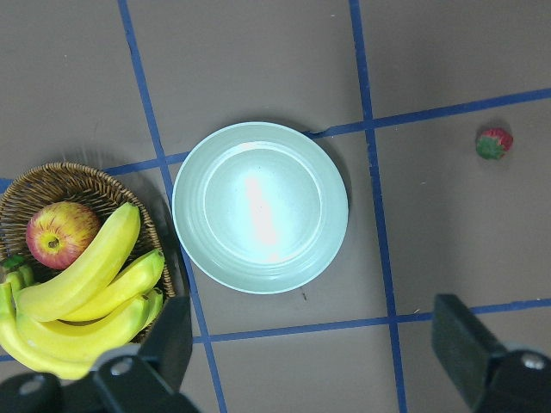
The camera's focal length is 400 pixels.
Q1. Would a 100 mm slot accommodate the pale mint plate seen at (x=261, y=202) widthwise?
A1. No

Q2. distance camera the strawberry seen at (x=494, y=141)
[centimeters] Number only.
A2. 39.9

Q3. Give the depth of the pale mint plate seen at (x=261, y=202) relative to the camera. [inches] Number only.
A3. 18.1

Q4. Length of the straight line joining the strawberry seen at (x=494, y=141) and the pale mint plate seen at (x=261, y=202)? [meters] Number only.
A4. 0.250

